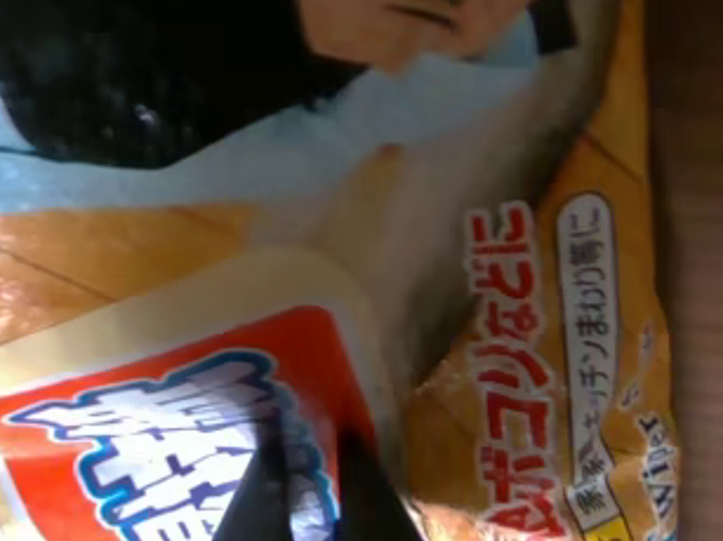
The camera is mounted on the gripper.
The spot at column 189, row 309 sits 0.075 metres from the camera.
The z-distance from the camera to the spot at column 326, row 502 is 0.078 metres.
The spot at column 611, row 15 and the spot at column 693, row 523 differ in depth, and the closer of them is the spot at column 611, row 15.
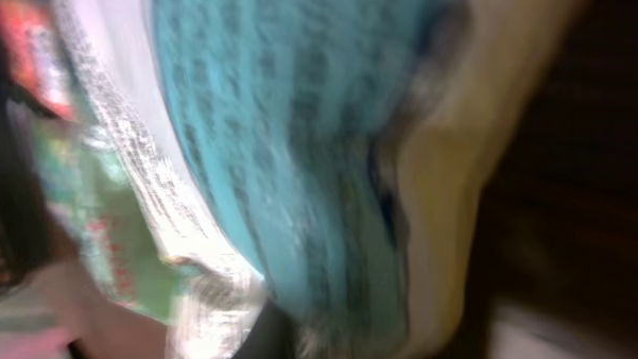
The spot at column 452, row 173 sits 0.073 metres from the camera.
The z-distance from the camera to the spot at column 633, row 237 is 0.062 metres.
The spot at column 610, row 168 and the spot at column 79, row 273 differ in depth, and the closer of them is the spot at column 610, row 168.
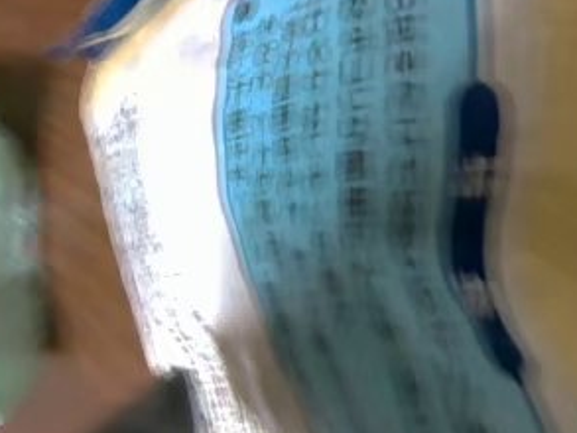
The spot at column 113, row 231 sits 0.212 metres from the camera.
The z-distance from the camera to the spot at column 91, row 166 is 0.215 metres.
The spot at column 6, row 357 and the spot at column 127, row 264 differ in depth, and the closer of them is the spot at column 127, row 264.
